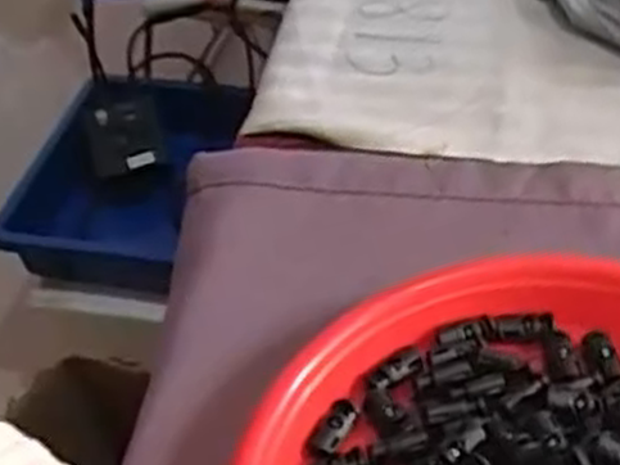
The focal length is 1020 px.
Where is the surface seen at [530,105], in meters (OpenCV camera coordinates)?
(0.130, -0.074, 0.592)

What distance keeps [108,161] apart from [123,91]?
0.07m

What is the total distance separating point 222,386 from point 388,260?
0.356ft

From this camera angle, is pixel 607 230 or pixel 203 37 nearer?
pixel 607 230

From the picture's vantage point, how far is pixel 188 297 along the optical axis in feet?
1.73

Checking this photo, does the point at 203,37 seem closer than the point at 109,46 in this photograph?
Yes

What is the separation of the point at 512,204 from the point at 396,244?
0.07 metres

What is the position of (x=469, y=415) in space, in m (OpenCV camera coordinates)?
(0.068, 0.079, 0.431)

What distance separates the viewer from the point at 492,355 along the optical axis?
453mm

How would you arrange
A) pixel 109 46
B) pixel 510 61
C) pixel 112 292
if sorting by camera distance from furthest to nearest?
pixel 109 46, pixel 112 292, pixel 510 61

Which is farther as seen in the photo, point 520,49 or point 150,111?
point 150,111

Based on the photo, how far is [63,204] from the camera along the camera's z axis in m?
1.05

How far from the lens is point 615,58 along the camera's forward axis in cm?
61.4

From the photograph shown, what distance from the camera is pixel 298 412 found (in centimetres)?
43.6

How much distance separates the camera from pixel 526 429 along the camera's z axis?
0.42 m

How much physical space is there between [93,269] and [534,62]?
48.0cm

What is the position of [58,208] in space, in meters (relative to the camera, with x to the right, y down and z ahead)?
(-0.255, -0.024, 1.055)

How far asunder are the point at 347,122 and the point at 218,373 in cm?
17.7

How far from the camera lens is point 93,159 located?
1.04m

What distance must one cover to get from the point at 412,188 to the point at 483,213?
0.143ft

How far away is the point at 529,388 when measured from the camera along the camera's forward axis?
43.6 cm

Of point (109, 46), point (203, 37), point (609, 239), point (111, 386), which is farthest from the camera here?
point (109, 46)

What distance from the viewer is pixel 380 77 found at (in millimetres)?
631
